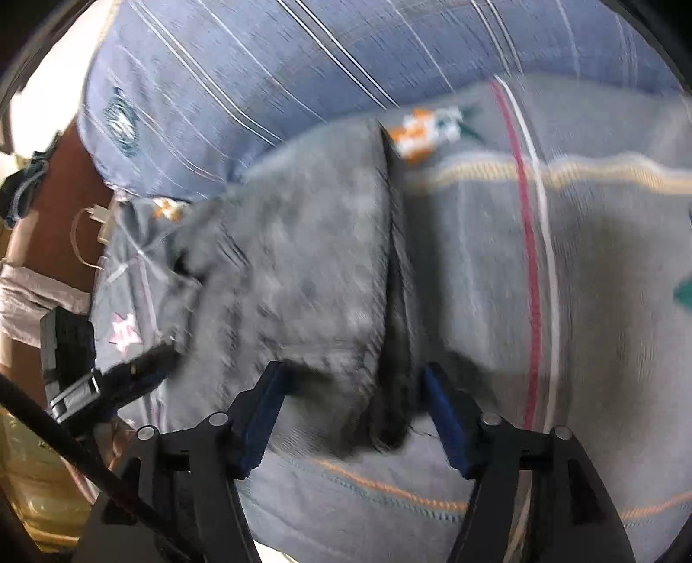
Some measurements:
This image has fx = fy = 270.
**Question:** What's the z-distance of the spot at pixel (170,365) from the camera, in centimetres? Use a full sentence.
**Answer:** The z-distance from the camera to the spot at pixel (170,365) is 17.7 centimetres.

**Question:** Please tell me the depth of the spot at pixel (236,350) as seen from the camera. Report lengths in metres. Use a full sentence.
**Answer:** The estimated depth of the spot at pixel (236,350) from the camera is 0.152 metres.

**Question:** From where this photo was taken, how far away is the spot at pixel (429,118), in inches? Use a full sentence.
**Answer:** The camera sees the spot at pixel (429,118) at a depth of 7.8 inches.

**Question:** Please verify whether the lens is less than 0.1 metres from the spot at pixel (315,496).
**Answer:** No

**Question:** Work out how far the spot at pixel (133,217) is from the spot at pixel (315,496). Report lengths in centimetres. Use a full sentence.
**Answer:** The Euclidean distance from the spot at pixel (133,217) to the spot at pixel (315,496) measures 64.6 centimetres.

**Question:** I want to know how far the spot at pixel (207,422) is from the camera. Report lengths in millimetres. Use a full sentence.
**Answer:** Seen from the camera, the spot at pixel (207,422) lies at a depth of 71 millimetres.

